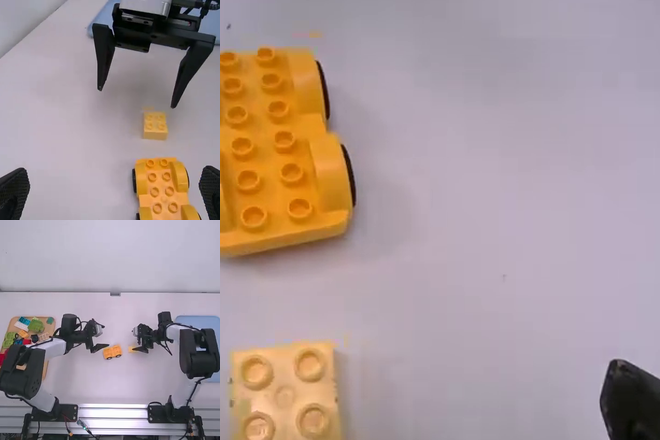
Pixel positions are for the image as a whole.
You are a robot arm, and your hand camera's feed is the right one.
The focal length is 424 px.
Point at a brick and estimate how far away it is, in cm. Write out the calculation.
Location: (286, 419)
Edges: (230, 414), (340, 413)
Apparent span = sqrt((340 - 230)^2 + (414 - 413)^2) = 110 px
True span ≈ 3.2 cm
Distance from the camera = focal length * true span / apparent span = 424 * 3.2 / 110 = 12.3 cm
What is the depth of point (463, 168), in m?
0.20
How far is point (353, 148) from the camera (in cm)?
19.7
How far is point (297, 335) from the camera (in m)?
0.15
